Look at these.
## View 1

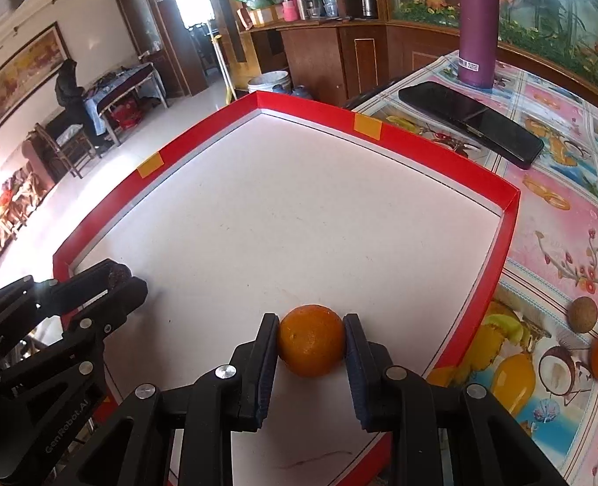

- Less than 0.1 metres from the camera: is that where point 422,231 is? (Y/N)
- N
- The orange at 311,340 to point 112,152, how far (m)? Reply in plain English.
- roughly 3.523 metres
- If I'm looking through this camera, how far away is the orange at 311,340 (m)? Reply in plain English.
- Estimated at 0.099 metres.
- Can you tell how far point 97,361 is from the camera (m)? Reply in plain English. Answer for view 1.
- Estimated at 0.085 metres.
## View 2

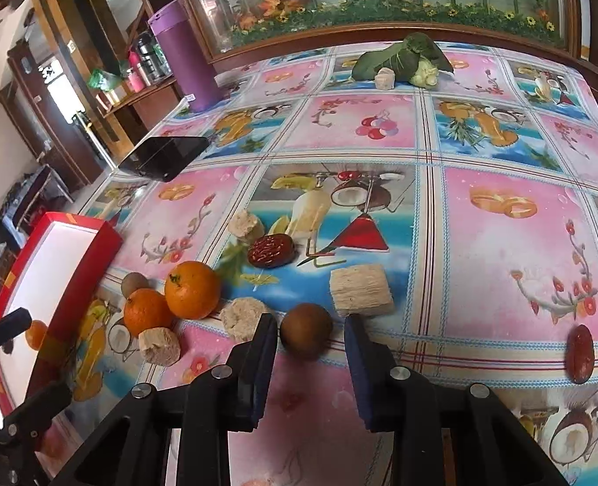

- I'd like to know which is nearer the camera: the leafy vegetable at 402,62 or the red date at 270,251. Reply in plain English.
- The red date, I think.
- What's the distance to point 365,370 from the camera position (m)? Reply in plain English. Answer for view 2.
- About 0.077 metres from the camera.
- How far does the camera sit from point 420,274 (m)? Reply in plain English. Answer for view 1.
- It's roughly 0.139 metres from the lens.
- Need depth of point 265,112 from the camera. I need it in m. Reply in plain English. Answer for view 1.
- Depth: 0.266 metres.
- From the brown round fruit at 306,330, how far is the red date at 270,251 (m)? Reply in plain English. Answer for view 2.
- 0.058 metres or so.
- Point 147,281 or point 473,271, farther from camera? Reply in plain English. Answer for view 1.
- Point 147,281 is more distant.
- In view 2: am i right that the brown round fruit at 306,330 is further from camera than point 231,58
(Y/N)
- N
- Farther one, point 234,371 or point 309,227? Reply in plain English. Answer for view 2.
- I'd go with point 309,227.
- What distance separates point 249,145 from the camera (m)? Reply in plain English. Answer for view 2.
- Approximately 0.271 metres.
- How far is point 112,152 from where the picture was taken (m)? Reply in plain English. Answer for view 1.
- About 2.553 metres.
